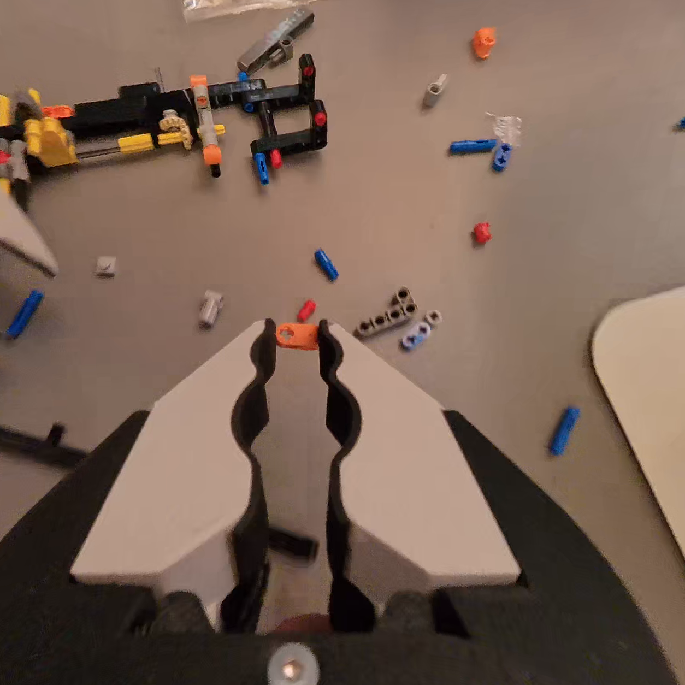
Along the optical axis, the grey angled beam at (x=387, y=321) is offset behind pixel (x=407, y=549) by 0.143 meters.
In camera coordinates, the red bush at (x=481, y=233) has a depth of 0.231 meters.
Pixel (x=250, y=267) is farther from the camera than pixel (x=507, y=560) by 0.152 meters.
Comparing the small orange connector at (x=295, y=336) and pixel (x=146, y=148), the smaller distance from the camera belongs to the small orange connector at (x=295, y=336).
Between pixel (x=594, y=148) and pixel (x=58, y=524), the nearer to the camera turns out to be pixel (x=58, y=524).
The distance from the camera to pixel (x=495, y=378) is 0.215 meters.
